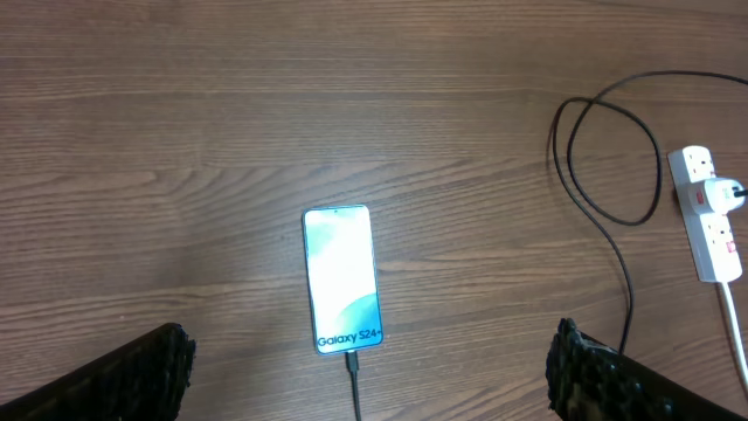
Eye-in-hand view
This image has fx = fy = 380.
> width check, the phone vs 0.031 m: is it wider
yes
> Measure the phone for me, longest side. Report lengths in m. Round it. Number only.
0.16
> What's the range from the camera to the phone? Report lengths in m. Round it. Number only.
0.42
